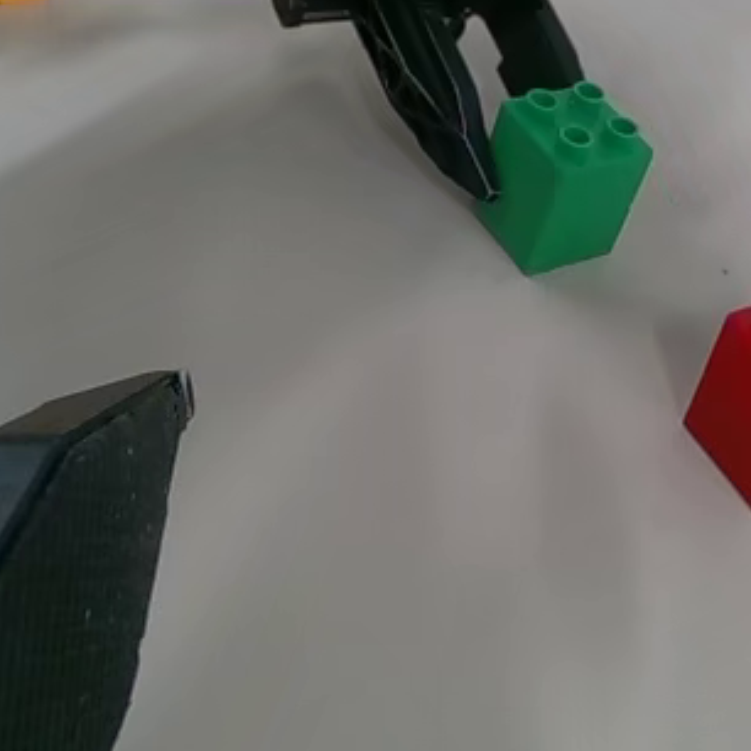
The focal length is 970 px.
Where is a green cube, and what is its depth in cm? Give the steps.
Pixel: (570, 153)
Endpoints: (518, 267), (597, 87)
Size in the image = √((597 - 518)² + (267 - 87)²) = 197 px
Real size ≈ 5.3 cm
Distance = focal length · real size / size in the image = 970 · 5.3 / 197 = 26.1 cm
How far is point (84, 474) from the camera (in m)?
0.076
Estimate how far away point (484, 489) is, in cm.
21.6
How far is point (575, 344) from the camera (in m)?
0.253
